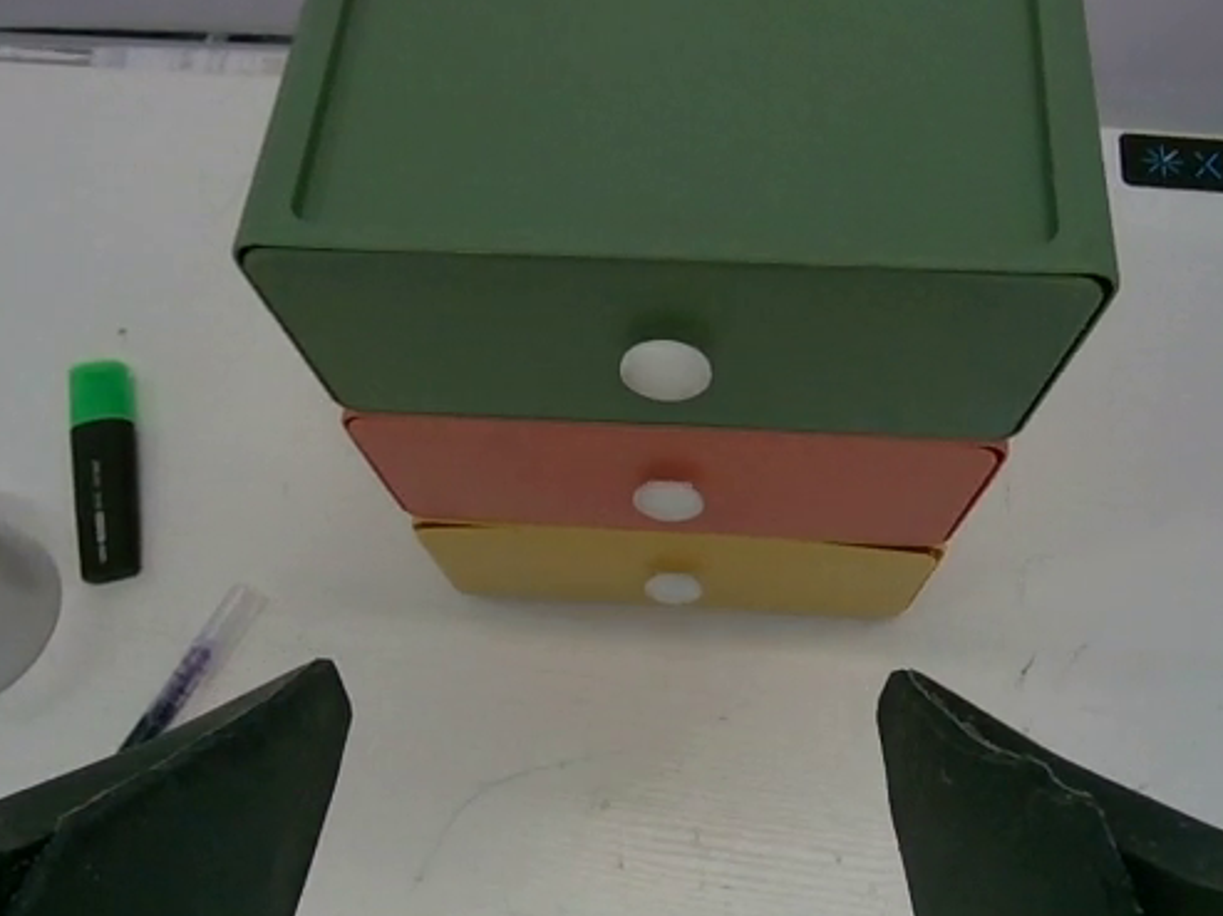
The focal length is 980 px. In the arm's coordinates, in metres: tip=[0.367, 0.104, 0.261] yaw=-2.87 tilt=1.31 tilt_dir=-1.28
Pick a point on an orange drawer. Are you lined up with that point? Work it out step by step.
Orange drawer: at (867, 490)
Going straight down, the gripper lands at: (675, 886)
Gap right in the image ≈ 0.062 m
Gap up in the image ≈ 0.099 m
Image right, in the arm's axes = (cos(yaw), sin(yaw)) = (cos(-2.87), sin(-2.87)) = (-0.963, -0.268)
Image up, in the arm's axes = (-sin(yaw), cos(yaw)) = (0.268, -0.963)
Move = gap right · image right + gap up · image up = 0.062 · (-0.963, -0.268) + 0.099 · (0.268, -0.963) = (-0.033, -0.112) m
New position = tip + move = (0.367, 0.104) + (-0.033, -0.112) = (0.334, -0.008) m
Length of the move = √((-0.033)² + (-0.112)²) = 0.117 m
Lined up (within 0.02 m)? 0.117 ≥ 0.02, so no
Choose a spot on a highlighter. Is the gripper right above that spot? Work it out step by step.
Highlighter: at (100, 386)
Going straight down, the gripper lands at: (675, 886)
Gap right in the image ≈ -0.260 m
Gap up in the image ≈ 0.212 m
Image right, in the arm's axes = (cos(yaw), sin(yaw)) = (cos(-2.87), sin(-2.87)) = (-0.963, -0.268)
Image up, in the arm's axes = (-sin(yaw), cos(yaw)) = (0.268, -0.963)
Move = gap right · image right + gap up · image up = -0.260 · (-0.963, -0.268) + 0.212 · (0.268, -0.963) = (0.307, -0.134) m
New position = tip + move = (0.367, 0.104) + (0.307, -0.134) = (0.674, -0.030) m
Length of the move = √(0.307² + (-0.134)²) = 0.335 m
Lined up (within 0.02 m)? 0.335 ≥ 0.02, so no
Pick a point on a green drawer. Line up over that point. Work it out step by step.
Green drawer: at (829, 184)
Going straight down, the gripper lands at: (675, 886)
Gap right in the image ≈ 0.043 m
Gap up in the image ≈ 0.117 m
Image right, in the arm's axes = (cos(yaw), sin(yaw)) = (cos(-2.87), sin(-2.87)) = (-0.963, -0.268)
Image up, in the arm's axes = (-sin(yaw), cos(yaw)) = (0.268, -0.963)
Move = gap right · image right + gap up · image up = 0.043 · (-0.963, -0.268) + 0.117 · (0.268, -0.963) = (-0.010, -0.124) m
New position = tip + move = (0.367, 0.104) + (-0.010, -0.124) = (0.357, -0.020) m
Length of the move = √((-0.010)² + (-0.124)²) = 0.124 m
Lined up to begin with (within 0.02 m)? 0.124 ≥ 0.02, so no
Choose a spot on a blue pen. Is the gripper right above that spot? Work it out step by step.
Blue pen: at (207, 656)
Going straight down, the gripper lands at: (675, 886)
Gap right in the image ≈ -0.196 m
Gap up in the image ≈ 0.091 m
Image right, in the arm's axes = (cos(yaw), sin(yaw)) = (cos(-2.87), sin(-2.87)) = (-0.963, -0.268)
Image up, in the arm's axes = (-sin(yaw), cos(yaw)) = (0.268, -0.963)
Move = gap right · image right + gap up · image up = -0.196 · (-0.963, -0.268) + 0.091 · (0.268, -0.963) = (0.213, -0.035) m
New position = tip + move = (0.367, 0.104) + (0.213, -0.035) = (0.580, 0.069) m
Length of the move = √(0.213² + (-0.035)²) = 0.216 m
Lined up (within 0.02 m)? 0.216 ≥ 0.02, so no
